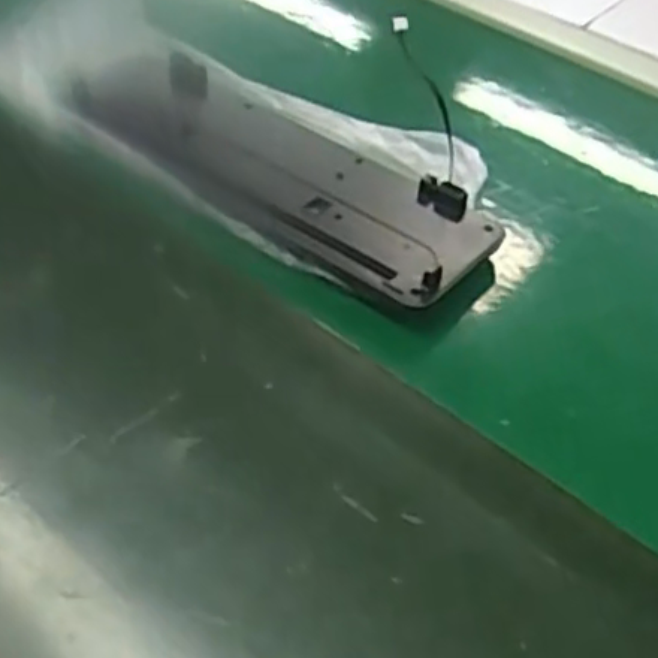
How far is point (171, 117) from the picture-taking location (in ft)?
2.481

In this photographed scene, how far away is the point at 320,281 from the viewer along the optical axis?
0.608m

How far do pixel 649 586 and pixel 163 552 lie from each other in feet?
0.793

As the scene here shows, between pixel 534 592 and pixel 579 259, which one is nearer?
pixel 534 592

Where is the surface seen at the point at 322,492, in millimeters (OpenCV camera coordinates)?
(-4, 85, 490)

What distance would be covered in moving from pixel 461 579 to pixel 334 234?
0.253 m

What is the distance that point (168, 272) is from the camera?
600 millimetres

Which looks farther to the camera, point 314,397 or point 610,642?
point 314,397

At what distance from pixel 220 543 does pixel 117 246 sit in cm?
24.1

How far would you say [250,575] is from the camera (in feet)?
1.523

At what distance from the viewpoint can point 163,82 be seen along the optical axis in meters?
0.801

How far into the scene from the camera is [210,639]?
447 mm

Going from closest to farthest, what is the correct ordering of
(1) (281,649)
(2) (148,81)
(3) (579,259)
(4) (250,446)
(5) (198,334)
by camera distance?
(1) (281,649)
(4) (250,446)
(5) (198,334)
(3) (579,259)
(2) (148,81)

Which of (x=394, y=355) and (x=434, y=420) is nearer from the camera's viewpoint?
(x=434, y=420)

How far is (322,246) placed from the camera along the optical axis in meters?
0.613

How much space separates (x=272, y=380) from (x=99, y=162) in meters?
0.278

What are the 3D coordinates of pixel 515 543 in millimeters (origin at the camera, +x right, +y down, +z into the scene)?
(95, 110, 482)

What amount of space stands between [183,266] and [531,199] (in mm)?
257

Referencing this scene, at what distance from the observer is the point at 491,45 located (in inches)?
35.60

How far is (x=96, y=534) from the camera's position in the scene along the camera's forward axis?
48.9 cm

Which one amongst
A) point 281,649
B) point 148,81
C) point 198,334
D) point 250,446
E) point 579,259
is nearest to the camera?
point 281,649

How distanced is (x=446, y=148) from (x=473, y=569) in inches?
12.68

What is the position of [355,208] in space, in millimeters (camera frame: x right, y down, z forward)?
(18, -83, 642)
